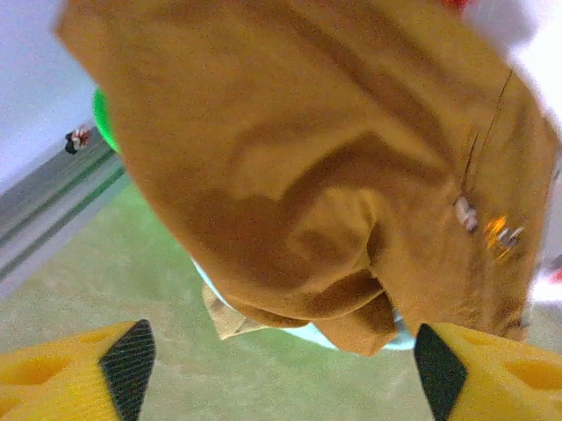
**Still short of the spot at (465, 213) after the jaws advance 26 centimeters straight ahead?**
No

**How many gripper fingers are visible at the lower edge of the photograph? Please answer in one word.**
Two

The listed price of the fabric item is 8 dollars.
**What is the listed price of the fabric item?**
The listed price of the fabric item is 8 dollars.

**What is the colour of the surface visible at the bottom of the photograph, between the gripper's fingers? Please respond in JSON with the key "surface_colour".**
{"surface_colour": "green"}

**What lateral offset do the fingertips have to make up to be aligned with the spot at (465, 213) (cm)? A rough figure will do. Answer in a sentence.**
The horizontal offset in the image from the tool tip to the spot at (465, 213) is 12 centimeters right.

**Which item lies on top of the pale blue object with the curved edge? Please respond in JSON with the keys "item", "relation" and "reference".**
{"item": "brown cloth", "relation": "on top of", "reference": "pale blue object with a curved edge"}

